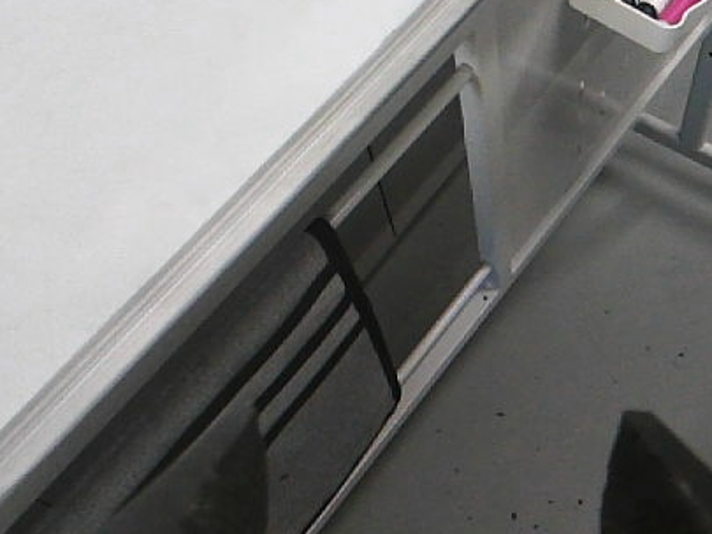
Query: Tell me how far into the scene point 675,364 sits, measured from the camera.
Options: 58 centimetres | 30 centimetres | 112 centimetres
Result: 112 centimetres
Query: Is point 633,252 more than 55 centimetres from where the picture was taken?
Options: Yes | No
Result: Yes
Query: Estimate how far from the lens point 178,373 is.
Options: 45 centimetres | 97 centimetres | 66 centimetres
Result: 45 centimetres
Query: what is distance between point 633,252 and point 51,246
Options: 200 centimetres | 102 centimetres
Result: 102 centimetres
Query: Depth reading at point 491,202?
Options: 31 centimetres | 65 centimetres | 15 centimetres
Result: 65 centimetres
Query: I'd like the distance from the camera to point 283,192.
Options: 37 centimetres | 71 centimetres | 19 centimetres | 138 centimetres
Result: 37 centimetres
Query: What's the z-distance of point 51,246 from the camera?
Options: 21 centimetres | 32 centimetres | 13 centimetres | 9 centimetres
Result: 32 centimetres
